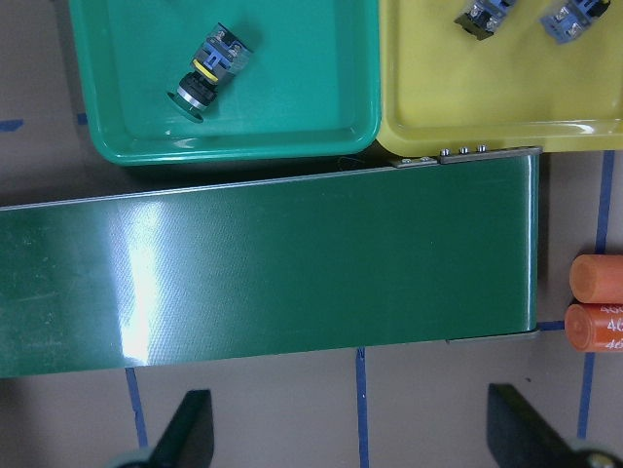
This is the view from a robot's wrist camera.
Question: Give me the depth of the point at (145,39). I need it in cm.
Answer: 39.7 centimeters

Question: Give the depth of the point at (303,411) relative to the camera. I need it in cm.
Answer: 49.0 centimeters

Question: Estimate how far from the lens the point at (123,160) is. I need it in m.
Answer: 0.401 meters

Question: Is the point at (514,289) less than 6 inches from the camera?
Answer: No

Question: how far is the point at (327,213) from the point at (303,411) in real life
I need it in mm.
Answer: 244 millimeters

